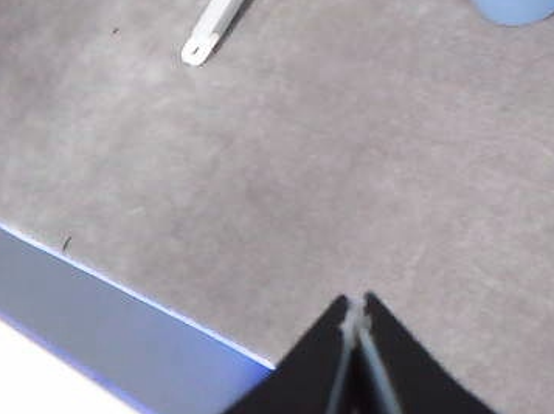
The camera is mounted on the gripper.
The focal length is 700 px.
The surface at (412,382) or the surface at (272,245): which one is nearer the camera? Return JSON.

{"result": "surface at (412,382)"}

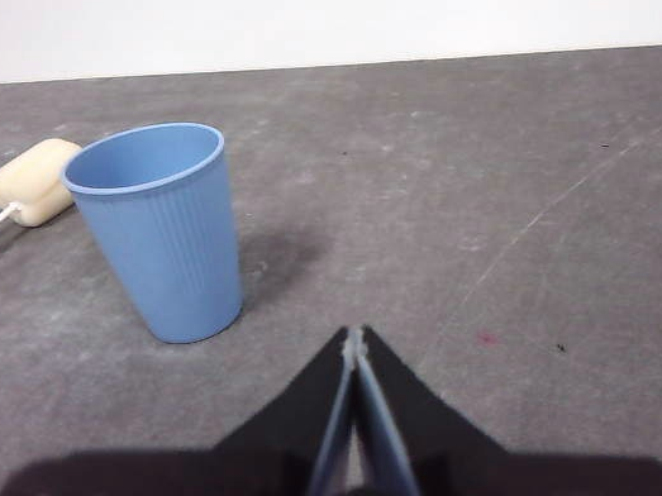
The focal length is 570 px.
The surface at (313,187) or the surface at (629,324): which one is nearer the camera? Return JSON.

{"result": "surface at (629,324)"}

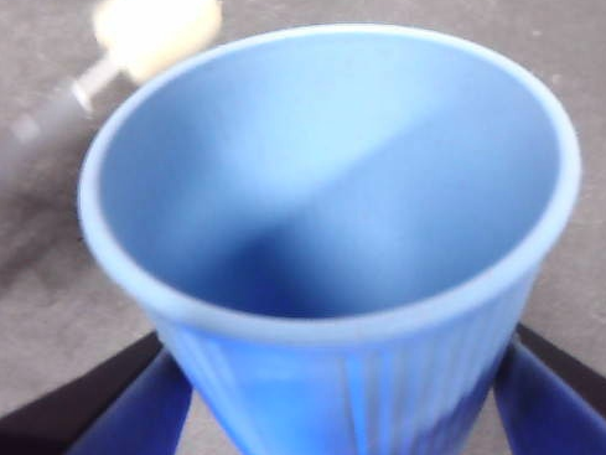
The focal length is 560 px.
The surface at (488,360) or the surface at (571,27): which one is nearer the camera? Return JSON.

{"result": "surface at (488,360)"}

